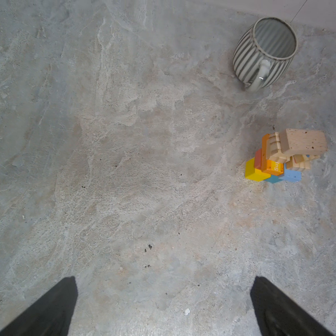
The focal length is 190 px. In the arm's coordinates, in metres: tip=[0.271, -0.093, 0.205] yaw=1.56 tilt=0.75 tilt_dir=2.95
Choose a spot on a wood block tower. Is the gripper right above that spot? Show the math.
Wood block tower: pixel (291, 151)
Spot straight below the gripper: (140, 253)
Error right in the image ≈ 0.195 m
Error up in the image ≈ 0.125 m
Image right, in the arm's axes = (cos(yaw), sin(yaw)) = (cos(1.56), sin(1.56)) = (0.011, 1.000)
Image up, in the arm's axes = (-sin(yaw), cos(yaw)) = (-1.000, 0.011)
Move = error right × image right + error up × image up = 0.195 × (0.011, 1.000) + 0.125 × (-1.000, 0.011) = (-0.123, 0.196) m
Target = tip + move = (0.271, -0.093) + (-0.123, 0.196) = (0.148, 0.103) m
Length of the move = √((-0.123)² + 0.196²) = 0.231 m
Lined up (within 0.02 m)? 0.231 ≥ 0.02, so no
